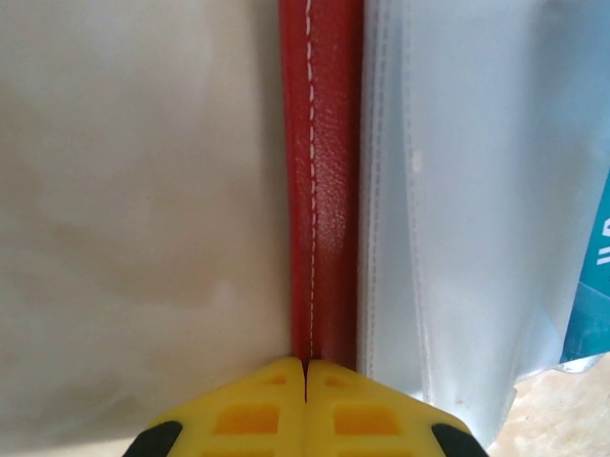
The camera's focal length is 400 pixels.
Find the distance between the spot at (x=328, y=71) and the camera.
0.07 meters.
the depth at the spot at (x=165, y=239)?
0.07 meters.
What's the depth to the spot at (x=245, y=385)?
0.08 meters.
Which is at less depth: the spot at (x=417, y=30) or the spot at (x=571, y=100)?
The spot at (x=417, y=30).
